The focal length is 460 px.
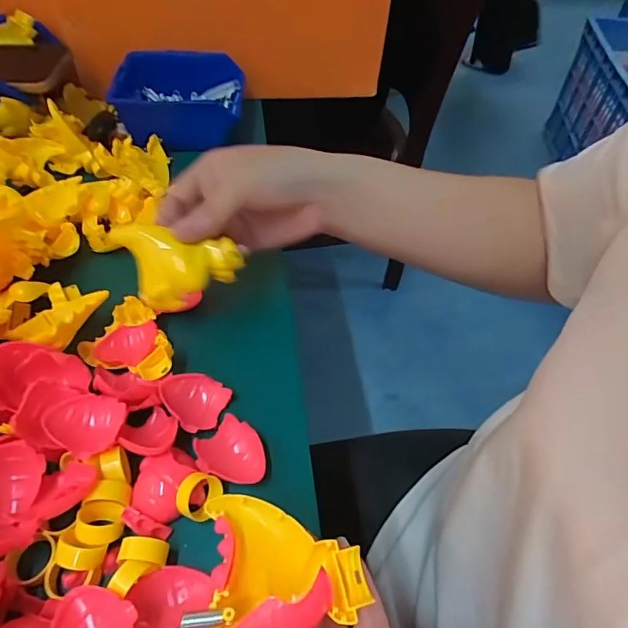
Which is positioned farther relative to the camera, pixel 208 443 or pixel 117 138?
pixel 117 138

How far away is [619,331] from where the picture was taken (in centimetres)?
20.0

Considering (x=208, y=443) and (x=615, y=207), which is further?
(x=208, y=443)

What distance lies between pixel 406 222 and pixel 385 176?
36 millimetres

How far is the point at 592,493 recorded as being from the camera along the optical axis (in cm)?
18.1

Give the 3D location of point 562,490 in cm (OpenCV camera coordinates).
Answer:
(10.5, 7.4, 19.4)

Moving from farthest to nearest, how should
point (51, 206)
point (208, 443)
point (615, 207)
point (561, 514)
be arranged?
1. point (51, 206)
2. point (208, 443)
3. point (615, 207)
4. point (561, 514)

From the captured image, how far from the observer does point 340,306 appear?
1.15m

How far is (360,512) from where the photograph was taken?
0.45 m

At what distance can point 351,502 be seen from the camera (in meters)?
0.46

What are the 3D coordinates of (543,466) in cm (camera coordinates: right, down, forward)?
(10.3, 6.8, 20.7)

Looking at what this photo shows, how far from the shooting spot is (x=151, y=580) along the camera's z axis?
0.24 m

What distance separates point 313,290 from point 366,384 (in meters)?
0.27

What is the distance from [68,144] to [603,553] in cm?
53.4

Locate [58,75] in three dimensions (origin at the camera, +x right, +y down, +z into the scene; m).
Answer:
(-0.265, -0.248, 0.478)

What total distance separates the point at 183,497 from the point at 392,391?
3.067 feet

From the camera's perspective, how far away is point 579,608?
0.592 feet

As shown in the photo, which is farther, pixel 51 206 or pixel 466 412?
pixel 466 412

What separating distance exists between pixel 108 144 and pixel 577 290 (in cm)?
47.4

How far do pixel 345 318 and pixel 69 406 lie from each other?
902mm

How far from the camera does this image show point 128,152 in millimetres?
456

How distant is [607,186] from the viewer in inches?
10.23

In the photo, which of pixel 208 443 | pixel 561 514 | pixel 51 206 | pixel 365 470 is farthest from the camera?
pixel 365 470
